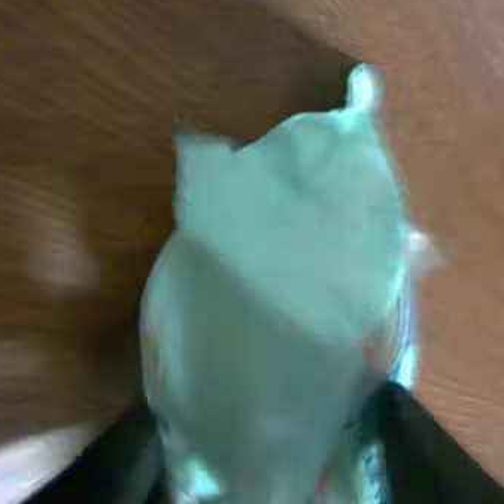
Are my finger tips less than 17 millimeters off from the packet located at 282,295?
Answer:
no
